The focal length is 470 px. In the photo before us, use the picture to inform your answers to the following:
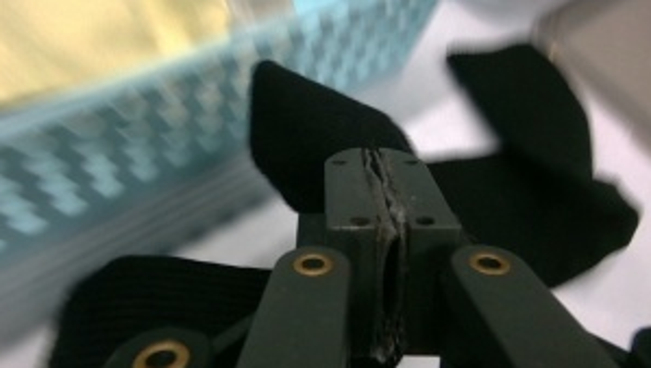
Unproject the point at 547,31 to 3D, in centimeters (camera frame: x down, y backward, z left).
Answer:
(-10.6, -31.9, -15.5)

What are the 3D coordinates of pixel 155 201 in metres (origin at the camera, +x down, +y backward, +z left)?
(0.007, -0.210, 0.075)

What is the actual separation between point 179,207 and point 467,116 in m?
0.17

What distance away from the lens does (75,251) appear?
0.19 metres

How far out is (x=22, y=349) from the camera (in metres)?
0.17

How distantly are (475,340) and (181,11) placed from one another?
0.22m

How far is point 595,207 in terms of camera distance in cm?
24.3

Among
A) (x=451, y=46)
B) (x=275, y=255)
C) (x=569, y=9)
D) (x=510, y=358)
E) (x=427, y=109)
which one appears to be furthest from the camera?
(x=569, y=9)

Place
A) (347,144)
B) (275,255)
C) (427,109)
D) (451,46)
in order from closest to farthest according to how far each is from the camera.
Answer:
(347,144), (275,255), (427,109), (451,46)

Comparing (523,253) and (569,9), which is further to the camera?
(569,9)

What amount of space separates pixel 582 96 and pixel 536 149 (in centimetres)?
6.6

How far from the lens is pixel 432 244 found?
80mm

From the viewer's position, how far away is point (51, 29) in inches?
7.68

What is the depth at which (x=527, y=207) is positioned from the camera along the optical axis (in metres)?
0.24

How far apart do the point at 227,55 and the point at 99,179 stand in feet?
0.23

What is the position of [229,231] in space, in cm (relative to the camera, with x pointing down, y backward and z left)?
(2.1, -21.1, 4.2)

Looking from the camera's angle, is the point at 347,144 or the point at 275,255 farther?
the point at 275,255

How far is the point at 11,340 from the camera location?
17.5 centimetres

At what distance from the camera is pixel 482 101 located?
275 millimetres

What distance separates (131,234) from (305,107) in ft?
0.33

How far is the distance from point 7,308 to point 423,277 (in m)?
0.17

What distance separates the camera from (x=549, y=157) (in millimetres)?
259

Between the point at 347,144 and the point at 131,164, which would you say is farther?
the point at 131,164
